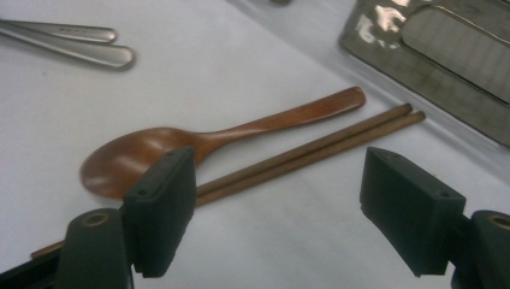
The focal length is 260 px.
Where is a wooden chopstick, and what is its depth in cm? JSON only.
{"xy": [392, 121], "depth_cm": 17.7}
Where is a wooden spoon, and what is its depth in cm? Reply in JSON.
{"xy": [113, 166], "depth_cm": 14.4}
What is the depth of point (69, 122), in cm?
17.0
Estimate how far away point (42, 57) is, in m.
0.184
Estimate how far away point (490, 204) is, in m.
0.169
